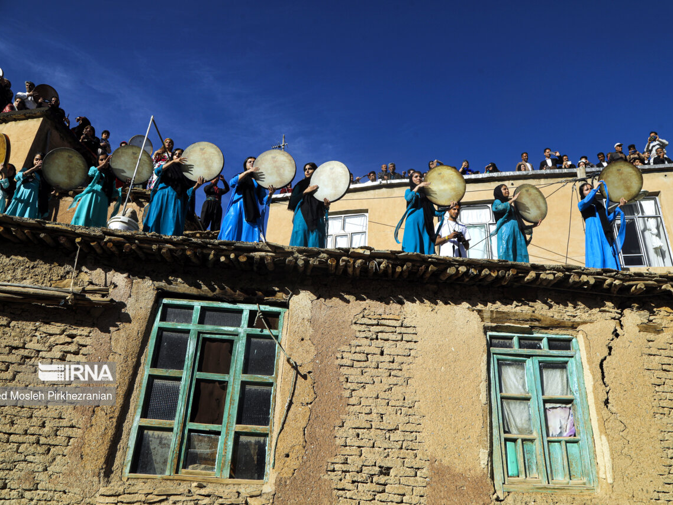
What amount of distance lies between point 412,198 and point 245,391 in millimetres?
4039

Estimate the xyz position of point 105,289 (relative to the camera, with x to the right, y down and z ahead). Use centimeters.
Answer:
(-266, 42, 638)

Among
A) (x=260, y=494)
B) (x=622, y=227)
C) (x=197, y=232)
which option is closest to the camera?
(x=260, y=494)

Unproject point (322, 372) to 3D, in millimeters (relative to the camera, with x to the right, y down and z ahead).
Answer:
(-152, 1350, 6198)

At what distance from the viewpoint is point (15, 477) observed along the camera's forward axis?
5.45m

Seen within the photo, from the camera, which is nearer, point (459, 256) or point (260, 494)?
point (260, 494)

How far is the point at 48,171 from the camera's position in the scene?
8.82 metres

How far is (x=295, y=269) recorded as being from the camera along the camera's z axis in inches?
262

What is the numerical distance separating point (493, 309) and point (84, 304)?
4.73m

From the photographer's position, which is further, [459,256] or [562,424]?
[459,256]

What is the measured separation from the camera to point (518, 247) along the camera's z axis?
28.0 feet

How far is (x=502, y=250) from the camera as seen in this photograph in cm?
852

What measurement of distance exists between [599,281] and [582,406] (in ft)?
4.85

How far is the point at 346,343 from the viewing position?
20.9 feet

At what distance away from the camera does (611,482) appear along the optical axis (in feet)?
19.0

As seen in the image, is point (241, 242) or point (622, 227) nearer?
point (241, 242)

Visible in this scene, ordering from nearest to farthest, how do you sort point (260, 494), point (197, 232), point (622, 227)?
point (260, 494) < point (197, 232) < point (622, 227)

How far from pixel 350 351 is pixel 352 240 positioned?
7064mm

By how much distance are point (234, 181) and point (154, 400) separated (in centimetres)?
373

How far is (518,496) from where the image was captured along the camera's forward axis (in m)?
5.74

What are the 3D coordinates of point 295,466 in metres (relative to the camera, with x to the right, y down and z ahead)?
(-0.43, 2.22, 5.73)

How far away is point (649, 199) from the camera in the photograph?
39.2ft

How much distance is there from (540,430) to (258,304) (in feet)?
11.6
